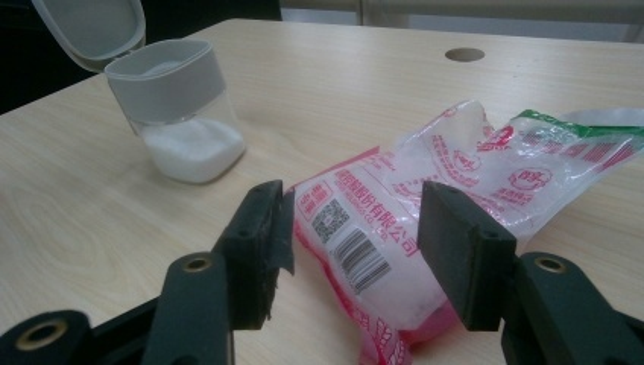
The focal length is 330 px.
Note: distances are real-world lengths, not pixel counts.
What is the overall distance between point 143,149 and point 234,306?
0.347 meters

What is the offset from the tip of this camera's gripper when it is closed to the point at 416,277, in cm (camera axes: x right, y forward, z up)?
(3.6, 4.2, -3.8)

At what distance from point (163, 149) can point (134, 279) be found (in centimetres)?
10.9

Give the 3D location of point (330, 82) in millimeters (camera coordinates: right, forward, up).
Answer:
(12, 428, 129)

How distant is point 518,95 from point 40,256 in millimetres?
467

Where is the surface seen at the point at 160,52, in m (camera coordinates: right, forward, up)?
(-0.140, 0.286, 0.113)

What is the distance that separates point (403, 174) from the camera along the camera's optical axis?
188 millimetres

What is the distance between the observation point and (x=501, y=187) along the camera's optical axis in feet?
0.601

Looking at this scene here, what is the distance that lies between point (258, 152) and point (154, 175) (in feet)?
0.344

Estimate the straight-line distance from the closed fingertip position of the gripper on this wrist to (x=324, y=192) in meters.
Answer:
0.093

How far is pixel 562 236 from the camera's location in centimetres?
21.2

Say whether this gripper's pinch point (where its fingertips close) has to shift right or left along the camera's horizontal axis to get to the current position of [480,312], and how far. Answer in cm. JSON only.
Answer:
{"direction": "right", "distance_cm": 2.6}

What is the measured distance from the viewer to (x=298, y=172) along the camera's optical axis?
0.974ft

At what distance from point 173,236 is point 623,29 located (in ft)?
5.706

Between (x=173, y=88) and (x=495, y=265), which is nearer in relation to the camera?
(x=495, y=265)

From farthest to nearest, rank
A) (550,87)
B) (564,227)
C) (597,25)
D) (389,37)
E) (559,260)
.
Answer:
(597,25) → (389,37) → (550,87) → (564,227) → (559,260)

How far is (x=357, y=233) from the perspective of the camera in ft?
0.559

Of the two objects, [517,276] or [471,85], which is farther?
[471,85]

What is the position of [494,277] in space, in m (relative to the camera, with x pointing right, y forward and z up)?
(0.037, 0.070, -0.020)

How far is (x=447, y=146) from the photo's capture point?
0.697 feet

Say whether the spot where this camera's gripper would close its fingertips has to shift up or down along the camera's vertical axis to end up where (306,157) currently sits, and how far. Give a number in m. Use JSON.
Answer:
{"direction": "up", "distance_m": 0.030}

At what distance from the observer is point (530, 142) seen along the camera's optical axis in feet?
0.683

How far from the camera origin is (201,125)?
0.274m

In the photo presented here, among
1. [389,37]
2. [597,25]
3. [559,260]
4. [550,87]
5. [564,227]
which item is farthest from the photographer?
[597,25]

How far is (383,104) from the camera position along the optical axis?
369 millimetres

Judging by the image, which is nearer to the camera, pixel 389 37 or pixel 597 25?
pixel 389 37

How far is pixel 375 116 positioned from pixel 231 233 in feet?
0.992
